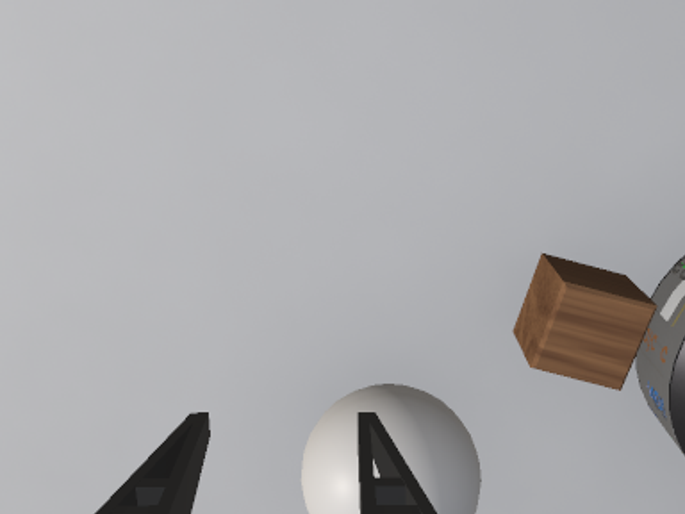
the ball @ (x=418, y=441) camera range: 8in
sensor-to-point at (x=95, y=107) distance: 8in
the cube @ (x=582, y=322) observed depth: 8in
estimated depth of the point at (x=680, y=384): 8in
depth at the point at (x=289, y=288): 9in
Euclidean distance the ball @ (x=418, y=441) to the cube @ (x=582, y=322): 2in
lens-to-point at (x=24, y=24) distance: 8in
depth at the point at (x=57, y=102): 8in
